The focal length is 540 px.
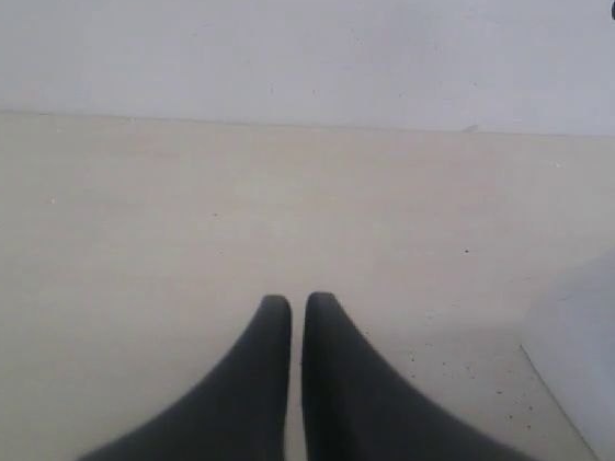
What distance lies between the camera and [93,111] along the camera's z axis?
25.28 inches

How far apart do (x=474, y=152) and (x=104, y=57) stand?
45.5 cm

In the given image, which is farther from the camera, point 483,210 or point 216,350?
point 483,210

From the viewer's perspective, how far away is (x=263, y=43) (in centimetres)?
62.5

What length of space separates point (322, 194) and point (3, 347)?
313 millimetres

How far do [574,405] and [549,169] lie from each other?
0.39 metres

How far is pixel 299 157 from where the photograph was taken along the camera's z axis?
0.62 m

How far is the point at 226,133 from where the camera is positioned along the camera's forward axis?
65.0 centimetres

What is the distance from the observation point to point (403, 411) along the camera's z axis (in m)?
0.07

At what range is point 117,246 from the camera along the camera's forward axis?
0.44 metres

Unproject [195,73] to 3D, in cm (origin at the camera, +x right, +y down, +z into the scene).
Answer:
(-13.3, -18.6, 63.4)

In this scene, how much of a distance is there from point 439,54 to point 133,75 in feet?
1.21

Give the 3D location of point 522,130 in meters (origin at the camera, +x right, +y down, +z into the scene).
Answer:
(0.295, -0.137, 0.746)

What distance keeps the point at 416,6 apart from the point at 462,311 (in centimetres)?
38.6

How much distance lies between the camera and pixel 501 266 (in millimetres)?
473

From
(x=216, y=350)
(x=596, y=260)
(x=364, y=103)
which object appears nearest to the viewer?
(x=216, y=350)

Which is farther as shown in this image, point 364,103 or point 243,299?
point 364,103

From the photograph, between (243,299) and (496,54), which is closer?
(243,299)

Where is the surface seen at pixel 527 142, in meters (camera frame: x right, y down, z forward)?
(0.294, -0.117, 0.725)

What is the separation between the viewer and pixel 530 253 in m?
0.49

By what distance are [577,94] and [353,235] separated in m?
0.44

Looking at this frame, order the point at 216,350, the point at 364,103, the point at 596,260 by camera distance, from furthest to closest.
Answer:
1. the point at 364,103
2. the point at 596,260
3. the point at 216,350

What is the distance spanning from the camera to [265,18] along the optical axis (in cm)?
60.8
